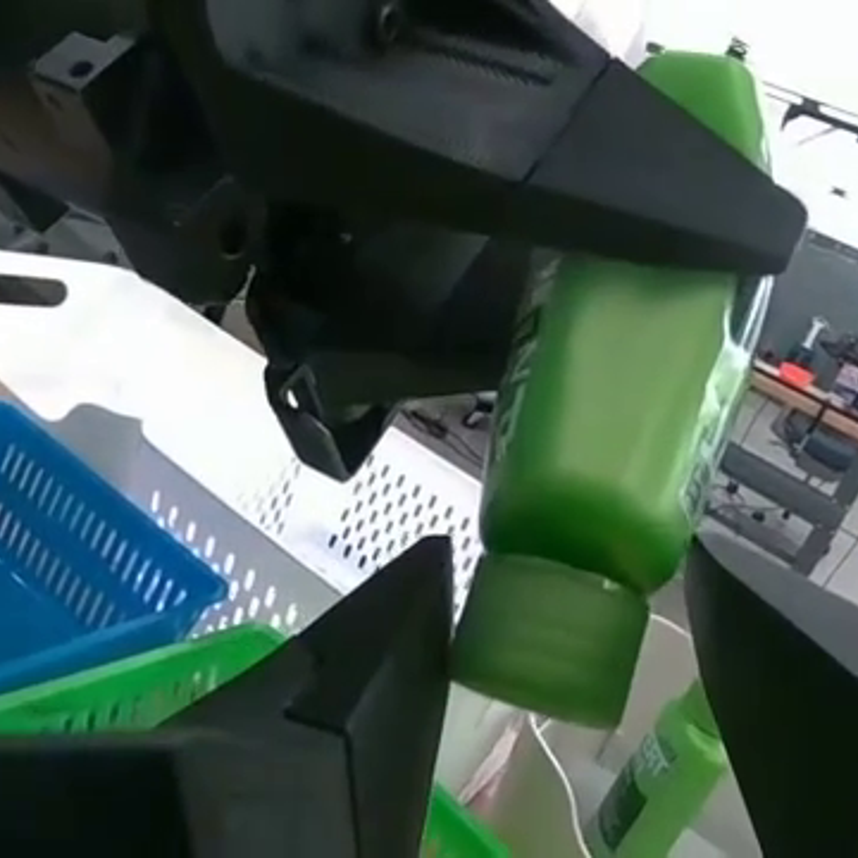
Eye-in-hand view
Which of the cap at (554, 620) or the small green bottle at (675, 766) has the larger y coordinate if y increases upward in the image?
the cap

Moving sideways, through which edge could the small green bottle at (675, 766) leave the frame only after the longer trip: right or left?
left

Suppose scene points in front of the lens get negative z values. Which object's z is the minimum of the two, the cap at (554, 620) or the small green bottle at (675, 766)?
the small green bottle

